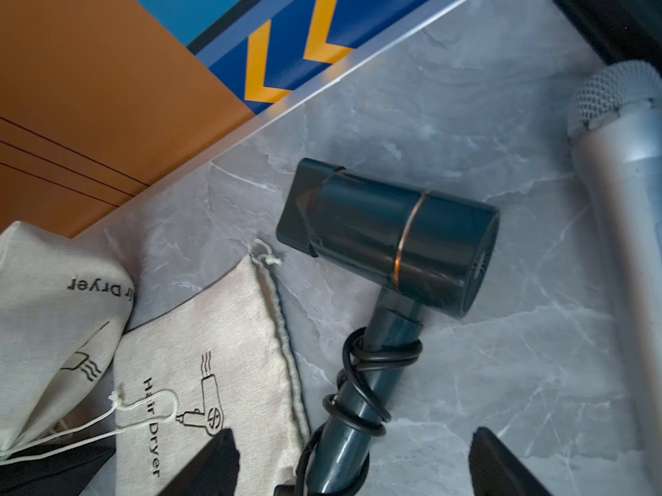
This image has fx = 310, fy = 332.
The left/right displacement of the grey microphone relative to the tool tip is 5 inches to the right.
The axial distance from the jaws to the grey microphone is 4 inches.
Moving straight along its axis, the tool tip reaches the level of the black hair dryer after 4 inches.
Relative to the gripper, the black hair dryer is on the right.
